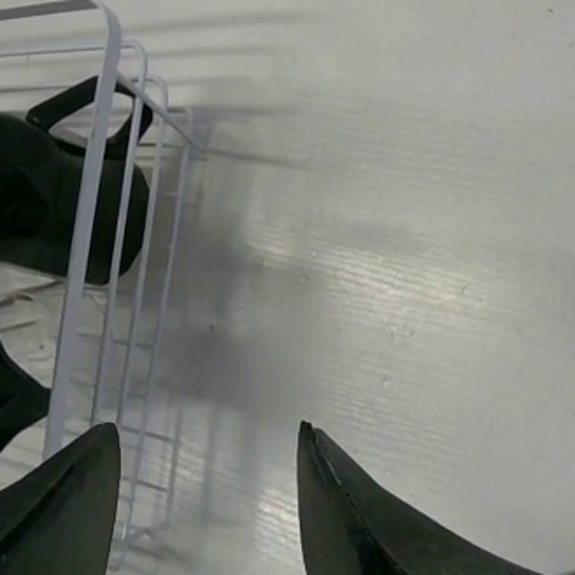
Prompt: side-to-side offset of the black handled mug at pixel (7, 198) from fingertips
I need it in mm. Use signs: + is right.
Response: -100

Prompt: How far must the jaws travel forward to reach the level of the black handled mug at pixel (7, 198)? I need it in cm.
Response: 18.2

